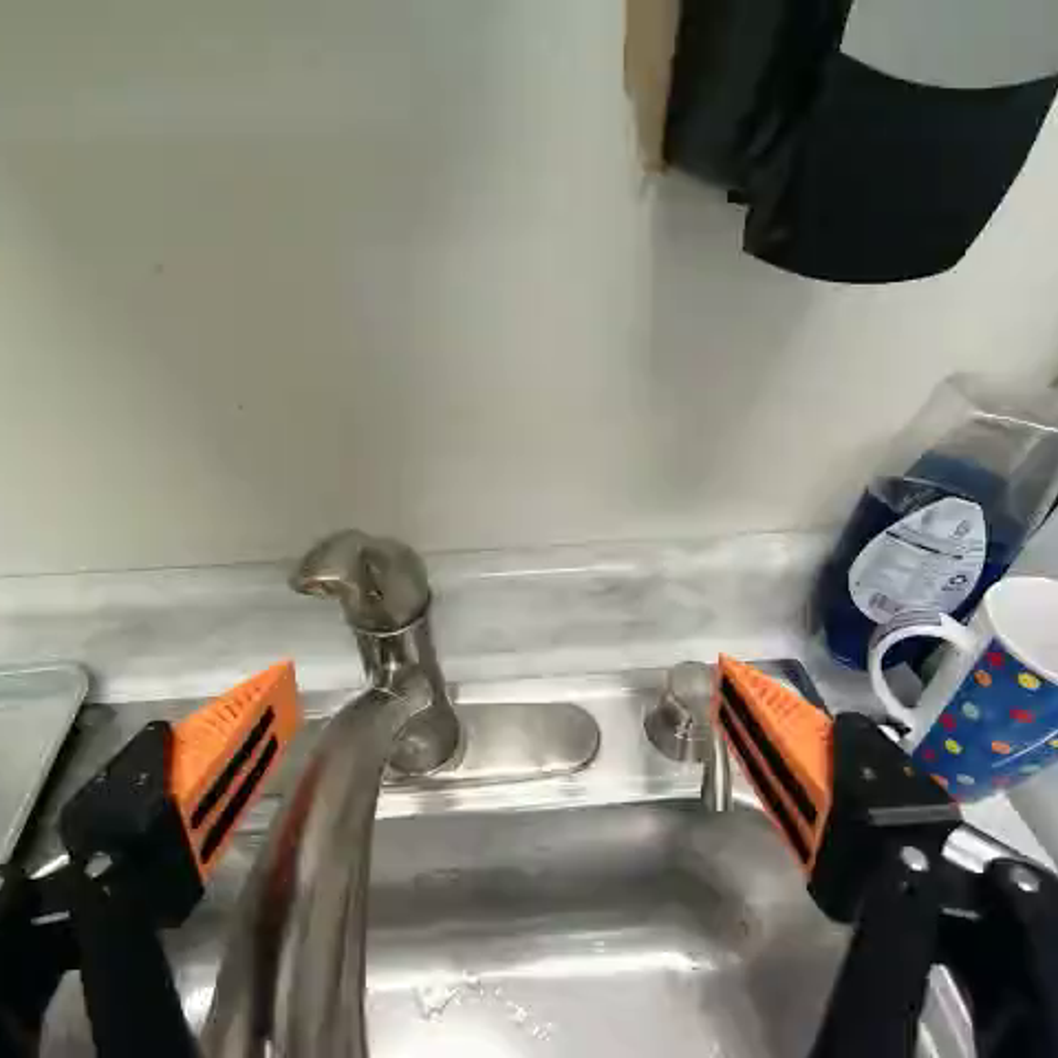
Q: If you stood in front of the camera looking at it, would the polka-dotted mug be on your left?
A. no
B. yes
A: B
Q: Within the frame, could more equal-width items be lined up side by side to the left of the polka-dotted mug than to its right?
A. yes
B. no
A: A
